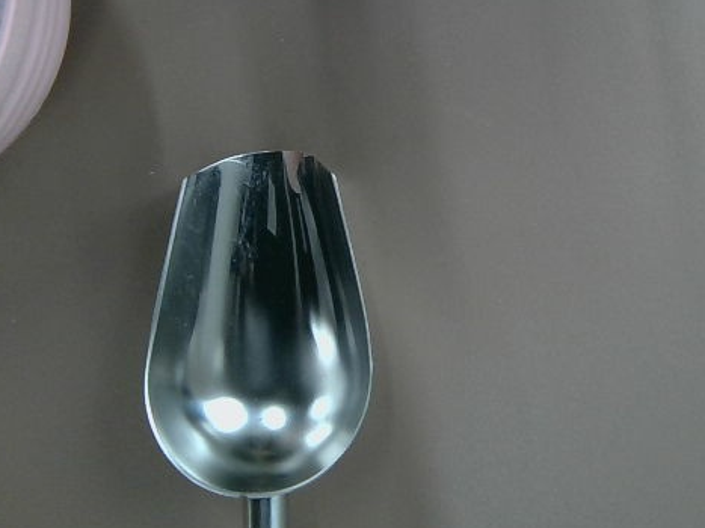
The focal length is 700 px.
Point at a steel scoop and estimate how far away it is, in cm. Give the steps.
Location: (260, 323)
Edge pixels: (148, 349), (370, 349)
Apparent size = 370 - 148 = 222 px
True size ≈ 9.6 cm
Depth = focal length · true size / apparent size = 700 · 9.6 / 222 = 30.3 cm
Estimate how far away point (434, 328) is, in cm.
33.4
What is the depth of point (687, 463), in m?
0.331
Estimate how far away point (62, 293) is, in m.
0.339
